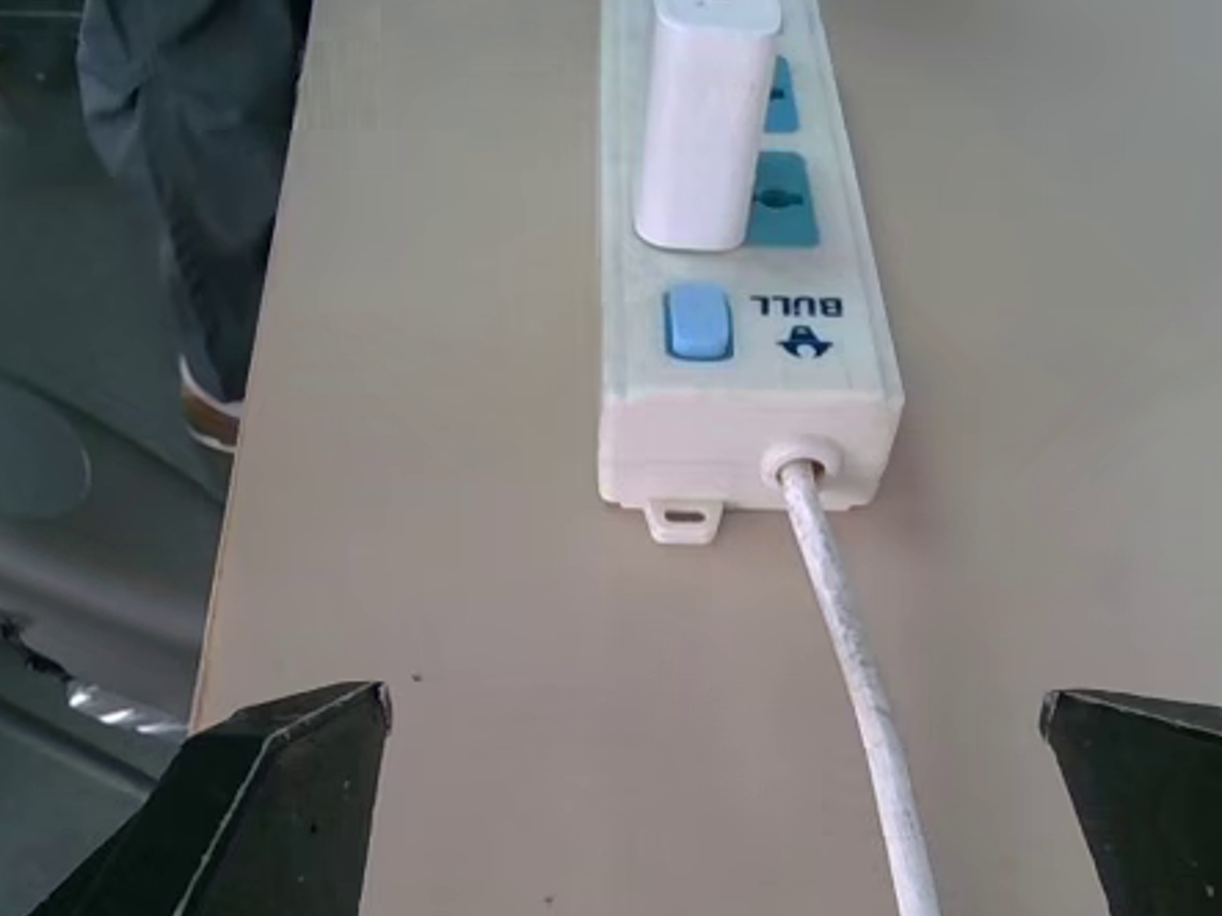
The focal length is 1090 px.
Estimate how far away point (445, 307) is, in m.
0.275
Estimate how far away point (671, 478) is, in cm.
21.9
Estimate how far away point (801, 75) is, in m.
0.266
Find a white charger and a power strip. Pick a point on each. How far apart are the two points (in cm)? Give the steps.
White charger: pixel (715, 1), depth ≈ 19.5 cm
Power strip: pixel (746, 360), depth ≈ 21.0 cm
Difference in the image plane ≈ 6.2 cm
Depth difference = 21.0 − 19.5 = 1.5 cm
Total distance = √(difference in the image plane² + depth difference²) = √(6.2² + 1.5²) = 6.4 cm
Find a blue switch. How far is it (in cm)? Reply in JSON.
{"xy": [696, 310], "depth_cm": 21.2}
